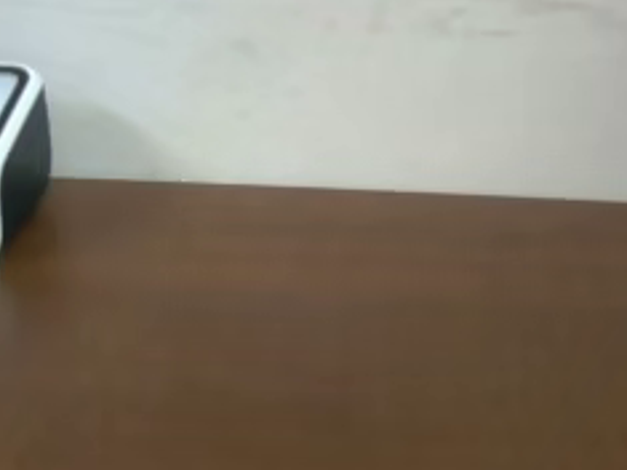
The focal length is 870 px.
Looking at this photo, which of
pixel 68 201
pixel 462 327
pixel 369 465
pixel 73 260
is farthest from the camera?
pixel 68 201

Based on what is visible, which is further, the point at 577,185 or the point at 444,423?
the point at 577,185

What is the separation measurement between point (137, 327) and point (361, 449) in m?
0.15

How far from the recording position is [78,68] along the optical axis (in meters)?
0.62

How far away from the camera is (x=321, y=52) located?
60.3 cm

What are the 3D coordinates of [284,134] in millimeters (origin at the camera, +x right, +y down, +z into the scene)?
(-21, -71, 630)

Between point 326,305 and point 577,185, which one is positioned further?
point 577,185

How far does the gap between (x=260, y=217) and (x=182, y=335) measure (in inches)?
6.06

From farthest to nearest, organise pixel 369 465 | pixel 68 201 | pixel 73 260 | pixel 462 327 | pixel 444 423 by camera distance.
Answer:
pixel 68 201, pixel 73 260, pixel 462 327, pixel 444 423, pixel 369 465

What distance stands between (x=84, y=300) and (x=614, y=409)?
0.29 m

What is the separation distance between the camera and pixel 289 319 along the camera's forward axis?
472 mm

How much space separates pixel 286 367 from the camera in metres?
0.43

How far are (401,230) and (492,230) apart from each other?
6.1 centimetres

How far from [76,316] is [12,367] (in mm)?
53

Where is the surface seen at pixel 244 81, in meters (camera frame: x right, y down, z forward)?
(-0.049, -0.107, 0.615)

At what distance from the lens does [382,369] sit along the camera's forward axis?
431mm

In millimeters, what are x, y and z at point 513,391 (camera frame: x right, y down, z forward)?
(97, 76, 417)

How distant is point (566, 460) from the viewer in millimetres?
373

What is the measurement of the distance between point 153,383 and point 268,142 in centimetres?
26.1

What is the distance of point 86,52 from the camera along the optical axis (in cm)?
61.3

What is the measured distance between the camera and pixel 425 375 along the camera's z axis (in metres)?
0.43

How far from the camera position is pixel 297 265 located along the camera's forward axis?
0.53 meters
